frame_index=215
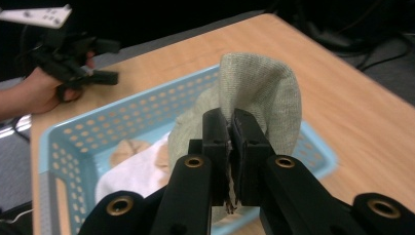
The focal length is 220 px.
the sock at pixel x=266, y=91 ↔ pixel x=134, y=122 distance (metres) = 0.27
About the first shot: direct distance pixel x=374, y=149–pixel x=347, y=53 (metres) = 1.36
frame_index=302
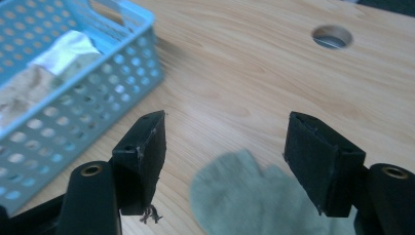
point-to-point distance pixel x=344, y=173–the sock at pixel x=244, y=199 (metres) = 0.13
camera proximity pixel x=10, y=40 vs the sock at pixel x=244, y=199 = sock at pixel x=244, y=199
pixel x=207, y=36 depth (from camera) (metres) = 0.33
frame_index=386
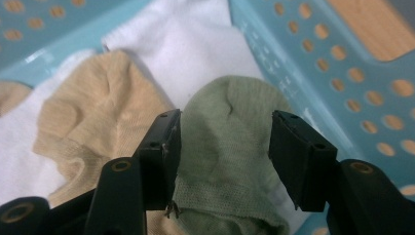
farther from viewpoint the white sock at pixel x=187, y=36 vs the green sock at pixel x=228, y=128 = white sock
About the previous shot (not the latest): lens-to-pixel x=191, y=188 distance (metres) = 0.20
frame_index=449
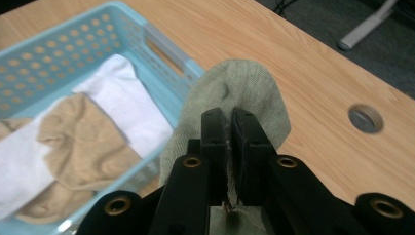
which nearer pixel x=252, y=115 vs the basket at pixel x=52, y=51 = pixel x=252, y=115
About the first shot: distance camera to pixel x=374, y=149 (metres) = 0.34
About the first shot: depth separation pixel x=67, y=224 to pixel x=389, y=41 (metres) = 1.27
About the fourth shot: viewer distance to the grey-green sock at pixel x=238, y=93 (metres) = 0.10
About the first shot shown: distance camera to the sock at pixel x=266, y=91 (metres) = 0.11
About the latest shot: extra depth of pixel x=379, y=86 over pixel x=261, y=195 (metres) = 0.28
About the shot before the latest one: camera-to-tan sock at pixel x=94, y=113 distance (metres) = 0.12
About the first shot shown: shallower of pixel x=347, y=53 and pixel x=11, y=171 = pixel x=11, y=171
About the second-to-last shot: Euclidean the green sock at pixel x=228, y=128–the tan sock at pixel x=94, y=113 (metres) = 0.07
